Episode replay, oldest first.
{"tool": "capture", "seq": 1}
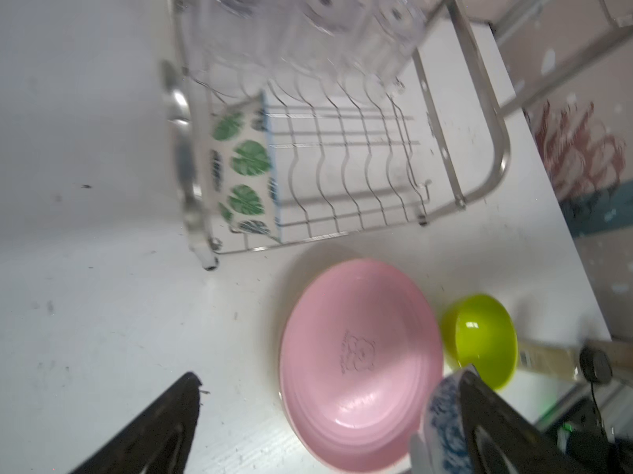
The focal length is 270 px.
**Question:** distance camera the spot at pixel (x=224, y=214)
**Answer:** 211 millimeters.

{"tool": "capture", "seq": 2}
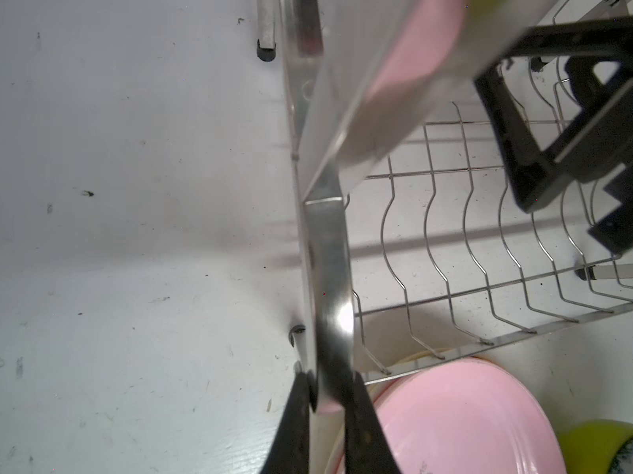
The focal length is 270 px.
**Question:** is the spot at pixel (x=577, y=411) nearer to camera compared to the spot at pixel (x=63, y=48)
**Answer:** No.

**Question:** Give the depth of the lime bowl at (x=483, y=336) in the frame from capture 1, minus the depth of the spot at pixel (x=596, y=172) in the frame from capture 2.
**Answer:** 290 millimeters.

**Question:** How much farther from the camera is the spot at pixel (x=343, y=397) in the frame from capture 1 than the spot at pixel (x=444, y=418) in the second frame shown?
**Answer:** 89 millimeters.

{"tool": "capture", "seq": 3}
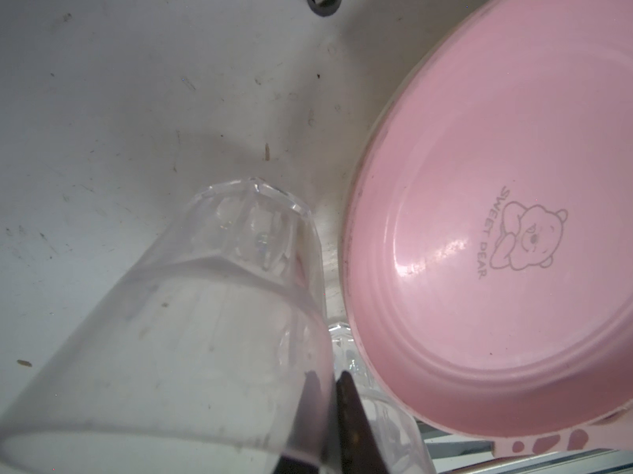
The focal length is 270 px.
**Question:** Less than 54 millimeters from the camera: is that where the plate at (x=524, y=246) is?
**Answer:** No.

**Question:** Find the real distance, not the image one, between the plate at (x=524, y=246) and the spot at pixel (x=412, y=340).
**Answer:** 74 millimeters.

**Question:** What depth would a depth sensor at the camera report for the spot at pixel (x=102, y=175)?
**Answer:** 153 millimeters.

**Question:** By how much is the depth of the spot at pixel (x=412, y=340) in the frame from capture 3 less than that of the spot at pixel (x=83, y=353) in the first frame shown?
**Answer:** 105 millimeters.

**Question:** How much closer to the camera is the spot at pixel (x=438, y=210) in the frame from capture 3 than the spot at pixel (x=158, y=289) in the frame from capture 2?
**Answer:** 71 millimeters.

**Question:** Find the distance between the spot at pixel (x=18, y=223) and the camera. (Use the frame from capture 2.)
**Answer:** 184 millimeters.

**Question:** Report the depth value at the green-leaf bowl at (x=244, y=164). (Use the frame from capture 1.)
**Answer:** 188 millimeters.

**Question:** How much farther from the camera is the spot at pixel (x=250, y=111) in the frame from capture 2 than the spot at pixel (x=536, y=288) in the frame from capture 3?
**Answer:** 81 millimeters.

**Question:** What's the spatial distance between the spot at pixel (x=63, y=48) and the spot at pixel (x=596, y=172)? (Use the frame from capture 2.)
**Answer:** 321 millimeters.

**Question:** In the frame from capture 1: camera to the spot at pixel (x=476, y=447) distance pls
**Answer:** 83 millimeters.

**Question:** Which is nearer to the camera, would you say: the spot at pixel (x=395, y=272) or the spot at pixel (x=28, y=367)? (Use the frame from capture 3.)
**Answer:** The spot at pixel (x=395, y=272).

